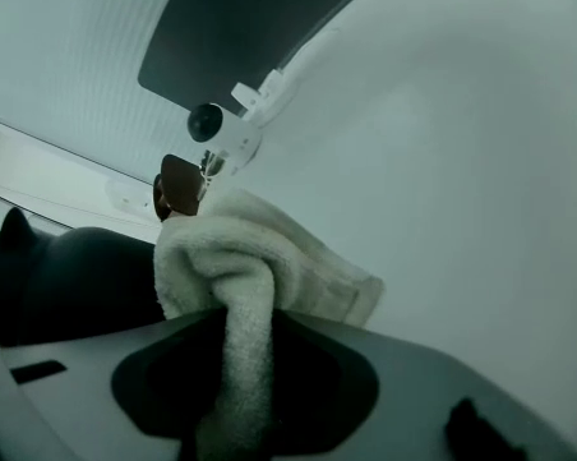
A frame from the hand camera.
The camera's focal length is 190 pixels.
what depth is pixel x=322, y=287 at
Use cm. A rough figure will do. Approx. 12 centimetres.
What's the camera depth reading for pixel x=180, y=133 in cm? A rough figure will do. Approx. 46 centimetres.
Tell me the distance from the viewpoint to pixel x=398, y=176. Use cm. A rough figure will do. Approx. 12 centimetres.
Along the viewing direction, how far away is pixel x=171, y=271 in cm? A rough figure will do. Approx. 9 centimetres.
